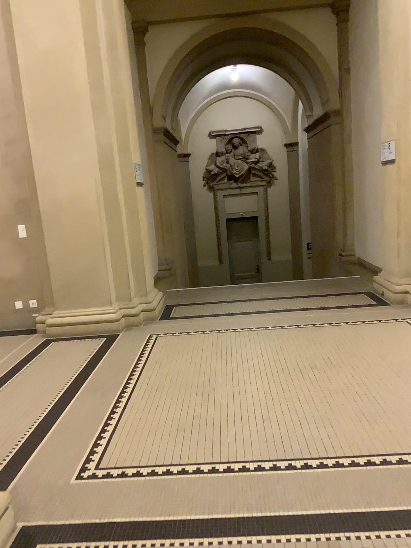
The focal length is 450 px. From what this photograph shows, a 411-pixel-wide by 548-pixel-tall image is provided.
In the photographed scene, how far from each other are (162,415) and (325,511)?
4.21ft

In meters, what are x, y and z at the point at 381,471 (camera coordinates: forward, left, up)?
(2.25, -0.87, -1.01)

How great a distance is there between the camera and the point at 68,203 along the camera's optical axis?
481 cm

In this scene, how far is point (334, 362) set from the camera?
3.66 meters

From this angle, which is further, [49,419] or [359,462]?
[49,419]

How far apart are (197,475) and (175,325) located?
2667 mm

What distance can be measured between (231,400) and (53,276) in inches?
106

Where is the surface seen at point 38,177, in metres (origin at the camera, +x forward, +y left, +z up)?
(4.80, 1.76, 0.95)

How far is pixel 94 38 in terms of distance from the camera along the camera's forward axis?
4.81 m

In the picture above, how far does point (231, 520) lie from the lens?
6.61ft

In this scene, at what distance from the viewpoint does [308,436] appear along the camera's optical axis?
262cm

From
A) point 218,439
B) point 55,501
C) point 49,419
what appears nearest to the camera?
point 55,501

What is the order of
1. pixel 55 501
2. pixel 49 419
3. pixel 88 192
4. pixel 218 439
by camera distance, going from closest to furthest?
pixel 55 501 < pixel 218 439 < pixel 49 419 < pixel 88 192

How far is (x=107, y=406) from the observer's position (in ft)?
10.5

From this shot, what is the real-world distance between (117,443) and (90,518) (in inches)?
25.2

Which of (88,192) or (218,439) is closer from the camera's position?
(218,439)

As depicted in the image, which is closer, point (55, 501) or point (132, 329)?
point (55, 501)

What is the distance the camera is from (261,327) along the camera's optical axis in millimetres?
4719

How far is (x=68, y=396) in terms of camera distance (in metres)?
3.42

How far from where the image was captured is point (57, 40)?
14.9 ft

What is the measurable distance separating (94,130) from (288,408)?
137 inches

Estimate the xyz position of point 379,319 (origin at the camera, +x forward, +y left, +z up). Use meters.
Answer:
(4.62, -1.77, -0.52)

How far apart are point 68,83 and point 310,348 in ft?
11.5
